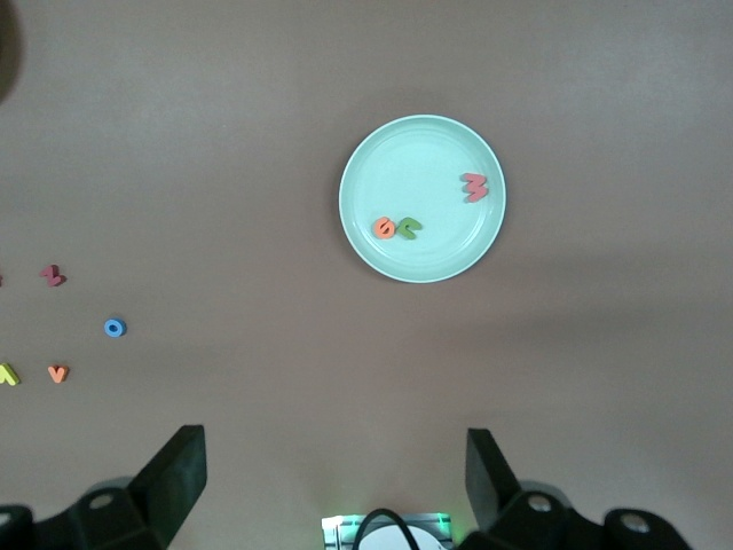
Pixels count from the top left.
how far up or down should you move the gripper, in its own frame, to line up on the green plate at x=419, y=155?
16.2 centimeters up.
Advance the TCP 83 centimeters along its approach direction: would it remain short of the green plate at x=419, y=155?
No.
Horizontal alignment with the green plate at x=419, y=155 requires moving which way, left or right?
right
